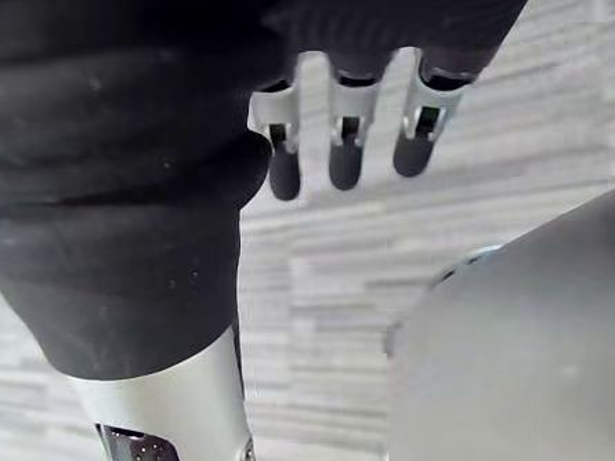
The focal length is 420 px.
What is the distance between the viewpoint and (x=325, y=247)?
2.217ft

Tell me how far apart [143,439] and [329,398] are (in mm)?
599

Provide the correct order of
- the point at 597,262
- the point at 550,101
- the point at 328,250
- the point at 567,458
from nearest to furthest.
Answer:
1. the point at 567,458
2. the point at 597,262
3. the point at 550,101
4. the point at 328,250

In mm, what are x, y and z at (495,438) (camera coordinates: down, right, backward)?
(70, 63, -133)

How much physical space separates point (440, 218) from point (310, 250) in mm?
216

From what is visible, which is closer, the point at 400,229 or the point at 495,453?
the point at 495,453

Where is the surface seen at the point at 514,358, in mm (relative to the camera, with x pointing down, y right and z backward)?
(45, 73, -141)

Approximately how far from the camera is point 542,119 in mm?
543

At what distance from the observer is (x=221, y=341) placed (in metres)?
0.062

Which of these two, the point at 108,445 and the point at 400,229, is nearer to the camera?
the point at 108,445

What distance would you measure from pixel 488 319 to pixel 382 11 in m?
0.130

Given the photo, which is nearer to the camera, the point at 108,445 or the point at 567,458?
the point at 108,445

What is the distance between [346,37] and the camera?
66 millimetres

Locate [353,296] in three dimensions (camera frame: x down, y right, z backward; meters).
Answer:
(0.101, 0.069, -0.632)

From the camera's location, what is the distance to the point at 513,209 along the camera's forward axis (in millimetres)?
538

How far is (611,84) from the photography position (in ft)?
1.667

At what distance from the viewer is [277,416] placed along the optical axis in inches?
25.86

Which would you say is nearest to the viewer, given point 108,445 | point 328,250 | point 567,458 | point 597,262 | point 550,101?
point 108,445

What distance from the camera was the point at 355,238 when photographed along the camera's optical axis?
65.0 centimetres

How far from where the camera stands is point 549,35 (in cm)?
55.9

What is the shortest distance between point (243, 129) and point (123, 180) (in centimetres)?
1.5

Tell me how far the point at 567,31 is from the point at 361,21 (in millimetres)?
630

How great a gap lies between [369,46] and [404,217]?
56.2cm
